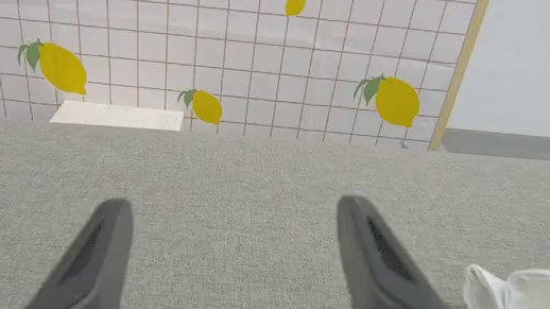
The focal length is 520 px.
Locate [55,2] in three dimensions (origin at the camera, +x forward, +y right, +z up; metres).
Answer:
(0.799, -0.344, 0.240)

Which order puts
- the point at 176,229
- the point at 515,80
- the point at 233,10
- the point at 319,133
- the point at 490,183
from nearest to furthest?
the point at 176,229
the point at 490,183
the point at 233,10
the point at 319,133
the point at 515,80

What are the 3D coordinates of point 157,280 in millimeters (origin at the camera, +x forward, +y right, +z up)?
(260, -60, -64)

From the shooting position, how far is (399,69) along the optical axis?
2.904 ft

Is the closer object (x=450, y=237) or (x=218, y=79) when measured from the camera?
(x=450, y=237)

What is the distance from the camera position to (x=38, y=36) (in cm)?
82.3

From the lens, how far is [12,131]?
14.77 inches

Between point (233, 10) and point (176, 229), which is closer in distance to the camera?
point (176, 229)

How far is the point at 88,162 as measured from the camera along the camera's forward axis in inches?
13.73

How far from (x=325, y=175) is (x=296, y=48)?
52.1 centimetres

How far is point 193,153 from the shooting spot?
1.240ft

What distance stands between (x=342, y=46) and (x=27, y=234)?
2.197ft

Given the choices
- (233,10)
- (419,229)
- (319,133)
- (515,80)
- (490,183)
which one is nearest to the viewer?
(419,229)

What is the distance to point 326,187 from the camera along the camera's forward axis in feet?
1.181

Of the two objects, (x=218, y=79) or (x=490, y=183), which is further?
(x=218, y=79)

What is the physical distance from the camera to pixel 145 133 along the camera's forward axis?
1.310ft

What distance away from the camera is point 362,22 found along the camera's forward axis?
0.844m

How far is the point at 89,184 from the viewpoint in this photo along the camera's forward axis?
12.80 inches

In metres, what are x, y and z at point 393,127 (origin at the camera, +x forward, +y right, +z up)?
(0.937, 0.200, 0.045)

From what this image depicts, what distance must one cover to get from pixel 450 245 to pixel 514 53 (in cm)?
86.5

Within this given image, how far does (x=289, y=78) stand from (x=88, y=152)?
55.8 centimetres

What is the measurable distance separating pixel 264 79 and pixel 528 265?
61.9cm

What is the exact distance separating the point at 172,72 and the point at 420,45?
400 mm
